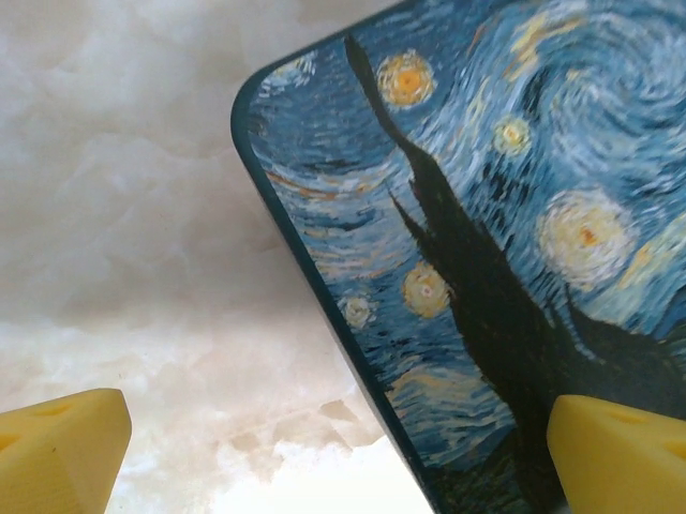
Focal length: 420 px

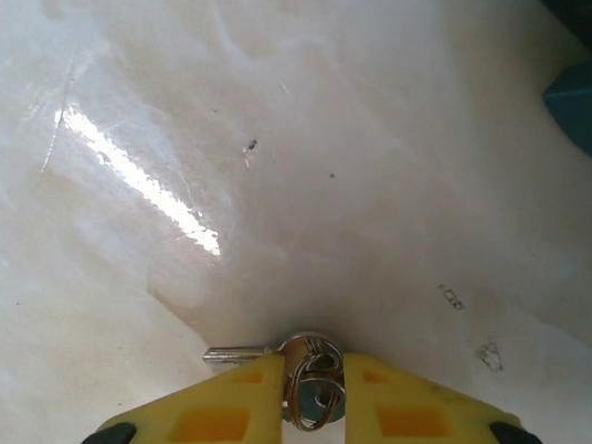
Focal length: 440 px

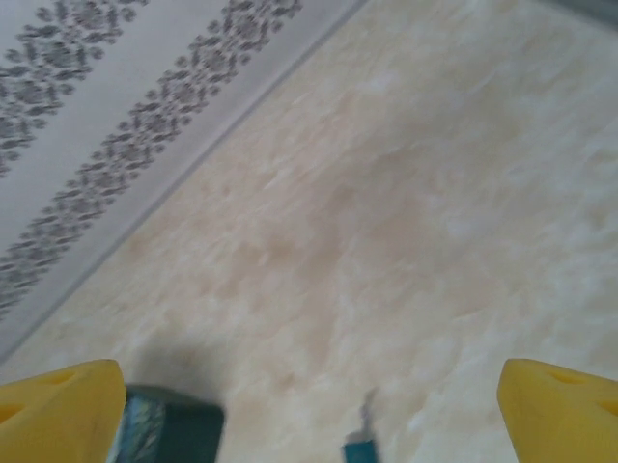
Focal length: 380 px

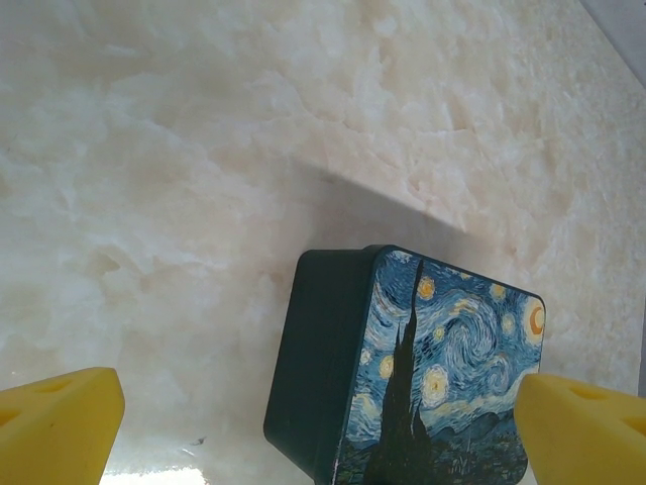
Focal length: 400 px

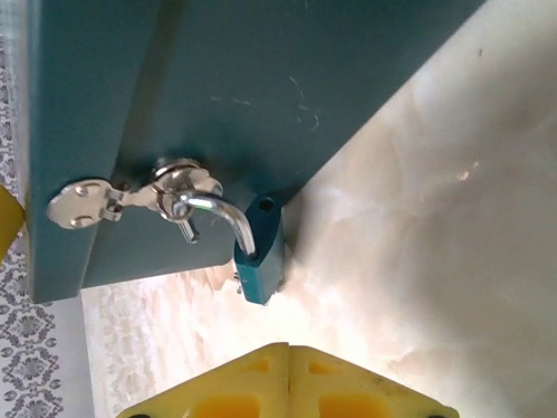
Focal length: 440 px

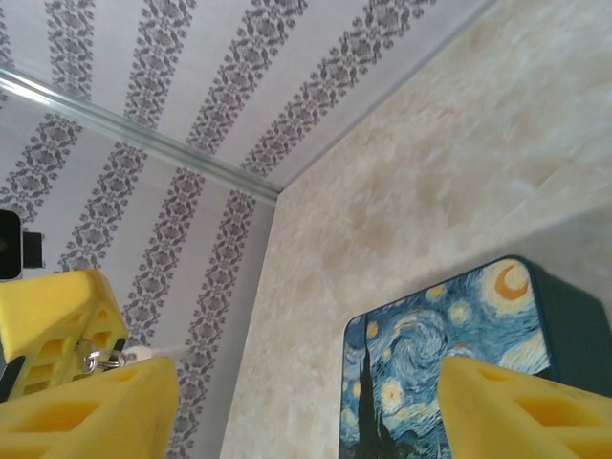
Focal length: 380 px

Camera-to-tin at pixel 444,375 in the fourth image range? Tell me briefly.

Maybe 22.4 centimetres.

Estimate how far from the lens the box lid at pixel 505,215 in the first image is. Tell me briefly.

Roughly 9.4 centimetres.

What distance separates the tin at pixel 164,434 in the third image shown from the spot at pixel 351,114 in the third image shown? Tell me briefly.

Close to 35.9 centimetres.

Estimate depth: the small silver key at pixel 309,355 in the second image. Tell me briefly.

I'd estimate 9.0 centimetres.

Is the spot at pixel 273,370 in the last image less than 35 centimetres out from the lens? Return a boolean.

False

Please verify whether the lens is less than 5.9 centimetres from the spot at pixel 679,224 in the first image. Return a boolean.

False

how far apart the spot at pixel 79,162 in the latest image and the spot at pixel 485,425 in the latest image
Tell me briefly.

Roughly 87.4 centimetres in a straight line.

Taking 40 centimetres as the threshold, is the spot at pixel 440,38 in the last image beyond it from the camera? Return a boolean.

True

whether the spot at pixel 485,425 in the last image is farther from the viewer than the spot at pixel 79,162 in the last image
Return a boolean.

False

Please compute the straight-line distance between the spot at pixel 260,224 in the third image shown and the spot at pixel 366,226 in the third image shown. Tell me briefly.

13.7 centimetres

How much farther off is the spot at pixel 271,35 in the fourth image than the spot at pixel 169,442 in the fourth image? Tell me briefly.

3.8 centimetres.

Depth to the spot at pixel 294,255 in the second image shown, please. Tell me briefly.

I'd estimate 8.9 centimetres.

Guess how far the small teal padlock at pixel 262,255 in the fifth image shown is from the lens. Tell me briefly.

It's roughly 12.5 centimetres from the lens.

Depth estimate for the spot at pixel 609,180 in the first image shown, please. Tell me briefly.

It's roughly 9.7 centimetres from the lens.

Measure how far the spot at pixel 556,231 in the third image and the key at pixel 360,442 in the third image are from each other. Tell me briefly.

Best guess: 21.1 centimetres.

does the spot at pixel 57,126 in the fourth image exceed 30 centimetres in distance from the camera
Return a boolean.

False

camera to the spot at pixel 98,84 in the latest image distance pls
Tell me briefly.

Around 72.8 centimetres.

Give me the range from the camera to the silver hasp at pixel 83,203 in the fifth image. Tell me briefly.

Roughly 9.4 centimetres.

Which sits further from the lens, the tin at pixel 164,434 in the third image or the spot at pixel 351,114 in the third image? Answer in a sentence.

That would be the spot at pixel 351,114 in the third image.

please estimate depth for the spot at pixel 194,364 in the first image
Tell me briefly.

Maybe 16.0 centimetres.

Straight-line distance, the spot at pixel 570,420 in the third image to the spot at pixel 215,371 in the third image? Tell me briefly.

It's about 37.2 centimetres.

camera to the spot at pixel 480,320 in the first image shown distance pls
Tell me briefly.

About 9.3 centimetres.

